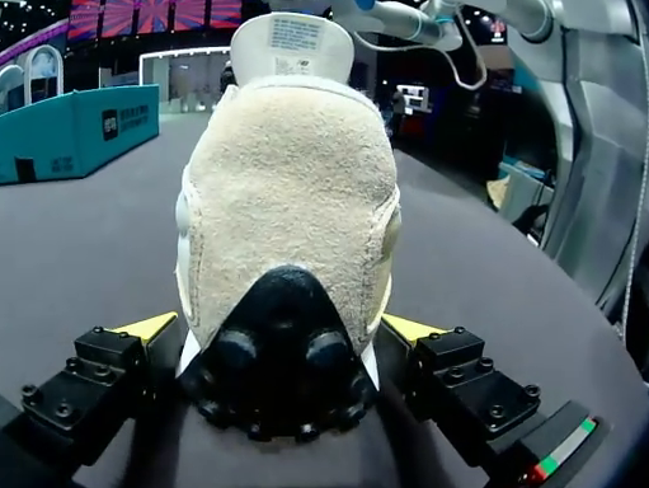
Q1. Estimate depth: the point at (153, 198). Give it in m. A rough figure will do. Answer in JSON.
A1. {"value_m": 0.25}

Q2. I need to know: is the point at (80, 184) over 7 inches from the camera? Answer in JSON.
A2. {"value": true}

